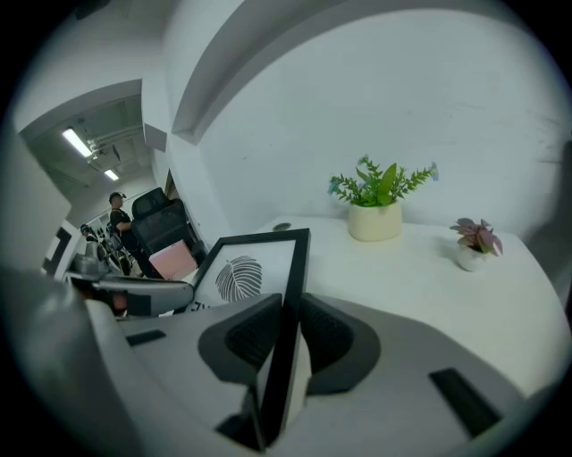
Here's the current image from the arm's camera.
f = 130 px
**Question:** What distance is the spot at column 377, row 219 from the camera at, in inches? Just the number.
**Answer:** 9.8

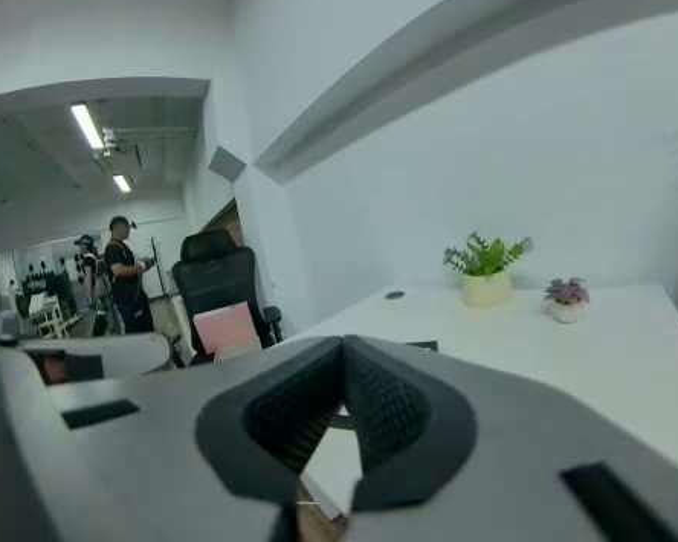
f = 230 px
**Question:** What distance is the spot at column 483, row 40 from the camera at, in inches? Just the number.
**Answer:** 13.5

